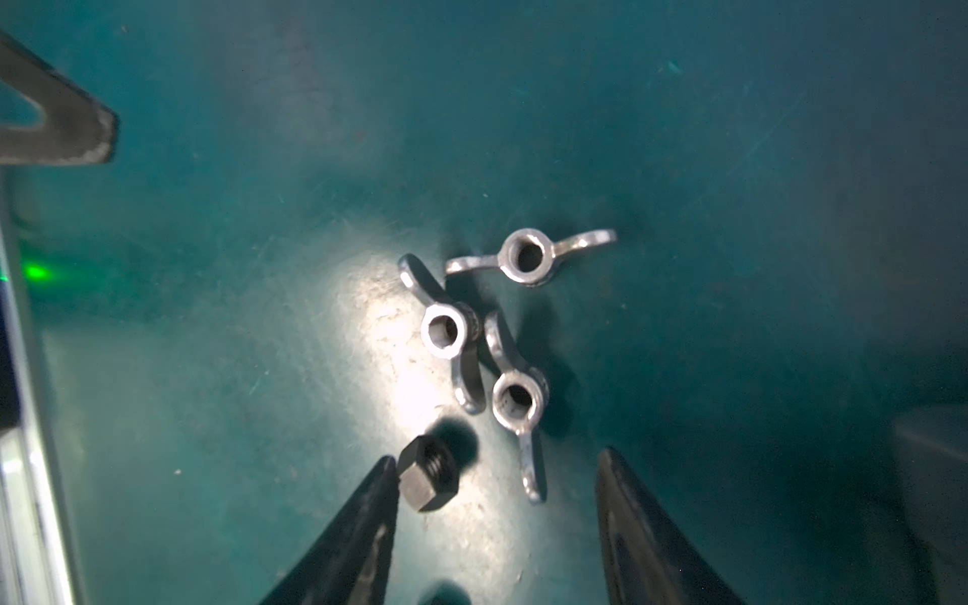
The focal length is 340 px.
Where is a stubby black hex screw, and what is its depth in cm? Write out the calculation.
Pixel: (429, 480)
Edges: (409, 444), (445, 503)
Span in pixels = sqrt((445 - 409)**2 + (503 - 444)**2) = 69 px
True span ~ 2.3 cm
Depth = focal length * true span / span in pixels = 340 * 2.3 / 69 = 11.3 cm
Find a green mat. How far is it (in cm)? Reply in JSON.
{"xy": [209, 366], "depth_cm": 16.7}
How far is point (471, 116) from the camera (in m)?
0.135
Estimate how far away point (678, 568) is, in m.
0.060
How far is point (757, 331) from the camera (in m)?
0.106
